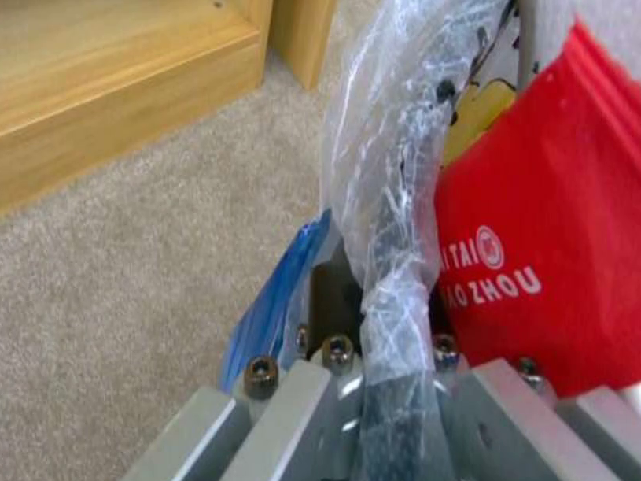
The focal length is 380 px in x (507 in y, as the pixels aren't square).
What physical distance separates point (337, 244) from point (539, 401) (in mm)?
67

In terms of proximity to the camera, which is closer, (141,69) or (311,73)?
(141,69)

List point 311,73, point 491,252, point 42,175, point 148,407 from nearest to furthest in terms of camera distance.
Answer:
1. point 491,252
2. point 148,407
3. point 42,175
4. point 311,73

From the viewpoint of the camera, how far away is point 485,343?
0.107m

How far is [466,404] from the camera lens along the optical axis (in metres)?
0.086

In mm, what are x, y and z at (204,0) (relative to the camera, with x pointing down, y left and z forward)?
(-293, 189, 643)

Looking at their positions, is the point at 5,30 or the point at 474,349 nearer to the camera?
the point at 474,349

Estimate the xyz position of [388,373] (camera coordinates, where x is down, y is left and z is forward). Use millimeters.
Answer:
(24, -17, 94)

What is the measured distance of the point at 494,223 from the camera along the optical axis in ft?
0.301

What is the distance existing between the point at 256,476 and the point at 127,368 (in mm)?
435

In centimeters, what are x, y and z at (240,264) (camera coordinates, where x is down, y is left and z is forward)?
(2.6, 11.0, 53.9)

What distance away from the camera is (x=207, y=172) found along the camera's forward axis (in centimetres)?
59.3

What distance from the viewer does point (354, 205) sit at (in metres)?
0.115

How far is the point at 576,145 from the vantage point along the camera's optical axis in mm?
70

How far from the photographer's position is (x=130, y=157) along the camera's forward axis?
56.6 centimetres

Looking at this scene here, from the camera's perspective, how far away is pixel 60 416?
401 mm

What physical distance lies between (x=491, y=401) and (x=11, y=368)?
0.496 m

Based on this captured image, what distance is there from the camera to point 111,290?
0.474 meters

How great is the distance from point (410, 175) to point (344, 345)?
0.040 meters

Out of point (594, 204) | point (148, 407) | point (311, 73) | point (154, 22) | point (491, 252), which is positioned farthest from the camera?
point (311, 73)

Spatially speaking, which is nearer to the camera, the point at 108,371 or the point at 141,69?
the point at 108,371

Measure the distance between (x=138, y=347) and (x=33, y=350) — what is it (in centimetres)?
10.5

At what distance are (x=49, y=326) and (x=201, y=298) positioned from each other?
6.51 inches
